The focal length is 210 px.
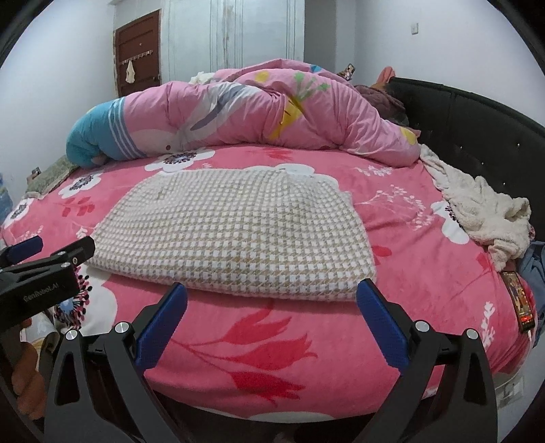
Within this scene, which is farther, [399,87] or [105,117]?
[399,87]

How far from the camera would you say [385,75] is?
1.131 m

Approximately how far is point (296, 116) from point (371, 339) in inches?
26.06

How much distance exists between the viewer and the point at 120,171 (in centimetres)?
60.7

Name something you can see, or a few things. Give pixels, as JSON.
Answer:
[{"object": "black headboard", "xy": [477, 119]}, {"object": "cream fleece cloth", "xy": [477, 208]}, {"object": "phone", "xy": [518, 300]}]

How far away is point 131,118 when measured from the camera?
54.8 cm

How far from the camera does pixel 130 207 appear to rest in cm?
33.9

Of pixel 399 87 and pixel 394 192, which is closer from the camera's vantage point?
pixel 394 192

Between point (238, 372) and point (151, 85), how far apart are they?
2.916m

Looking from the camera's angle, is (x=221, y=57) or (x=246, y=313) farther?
(x=221, y=57)

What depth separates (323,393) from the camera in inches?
6.22

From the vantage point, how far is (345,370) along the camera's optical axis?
0.572 feet

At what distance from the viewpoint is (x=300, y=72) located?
603 mm

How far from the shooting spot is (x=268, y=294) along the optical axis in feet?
0.773

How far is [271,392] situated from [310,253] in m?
0.171

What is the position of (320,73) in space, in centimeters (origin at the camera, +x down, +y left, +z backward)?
(-58.6, -19.3, -64.1)

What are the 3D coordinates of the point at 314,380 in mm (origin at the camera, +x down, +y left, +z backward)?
(161, -46, -170)

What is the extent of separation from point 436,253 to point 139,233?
1.710ft
